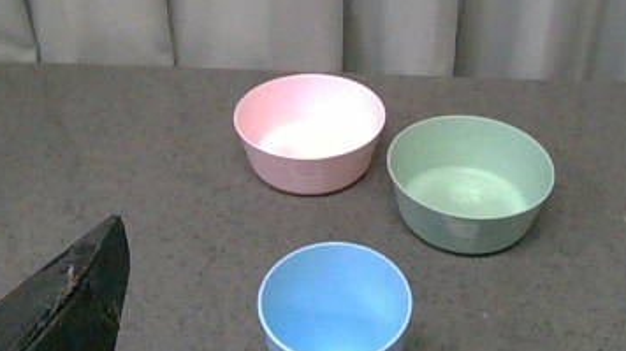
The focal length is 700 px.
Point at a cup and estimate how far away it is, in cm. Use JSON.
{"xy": [333, 299], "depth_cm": 39.4}
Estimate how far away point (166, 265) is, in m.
0.476
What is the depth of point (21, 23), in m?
0.705
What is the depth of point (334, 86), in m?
0.607
